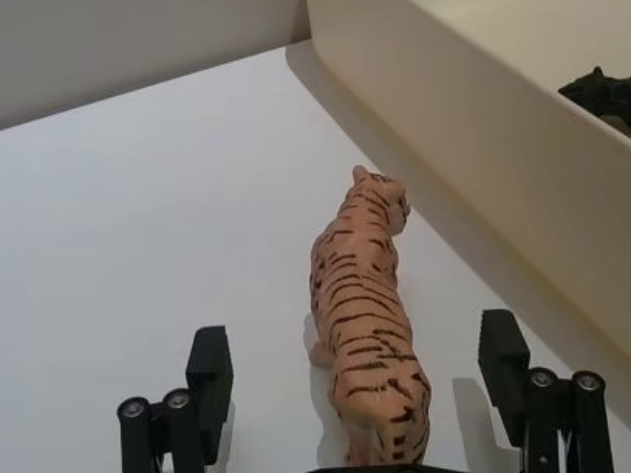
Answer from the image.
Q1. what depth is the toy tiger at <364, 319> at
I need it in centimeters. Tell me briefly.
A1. The camera is separated from the toy tiger at <364, 319> by 14 cm.

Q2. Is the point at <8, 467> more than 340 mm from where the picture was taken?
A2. no

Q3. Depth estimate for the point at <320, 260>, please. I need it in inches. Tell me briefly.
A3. Seen from the camera, the point at <320, 260> lies at a depth of 6 in.

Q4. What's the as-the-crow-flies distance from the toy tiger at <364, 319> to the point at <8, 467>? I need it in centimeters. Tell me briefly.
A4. As the crow flies, the toy tiger at <364, 319> to the point at <8, 467> is 11 cm.

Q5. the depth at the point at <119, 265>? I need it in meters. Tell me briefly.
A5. Relative to the camera, the point at <119, 265> sits at a depth of 0.22 m.

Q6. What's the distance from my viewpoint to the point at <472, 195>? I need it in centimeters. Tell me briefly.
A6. Along the camera's viewing axis, the point at <472, 195> is 22 cm out.

